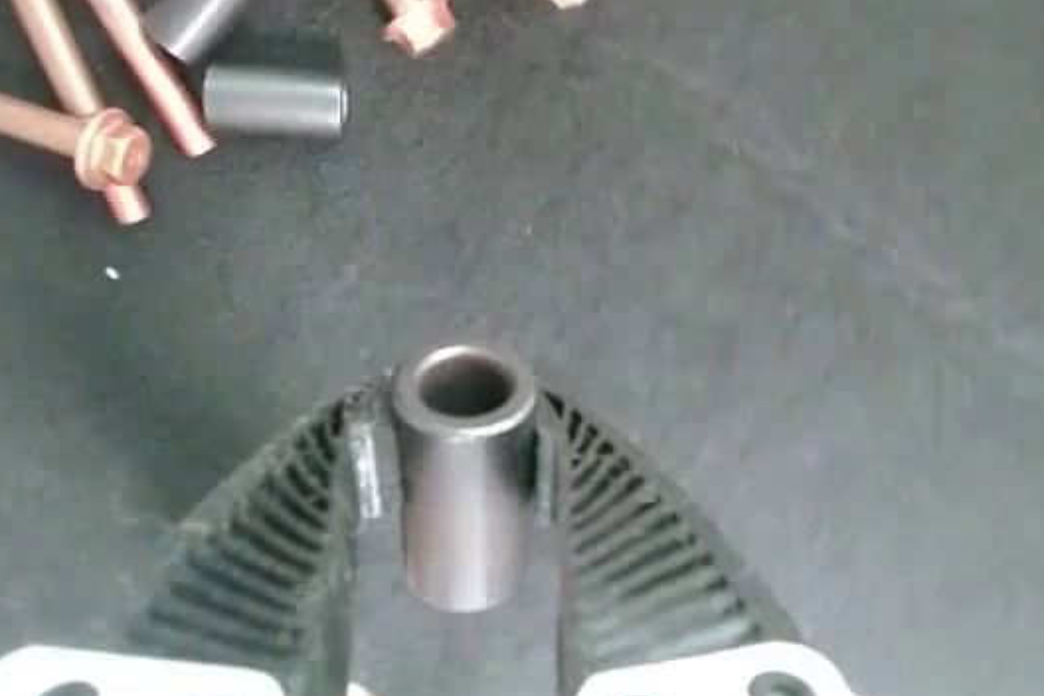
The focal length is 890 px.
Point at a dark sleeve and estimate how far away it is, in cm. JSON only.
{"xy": [463, 497], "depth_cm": 12.1}
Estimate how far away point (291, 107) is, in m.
0.226
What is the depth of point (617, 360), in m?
0.263
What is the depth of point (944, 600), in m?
0.288
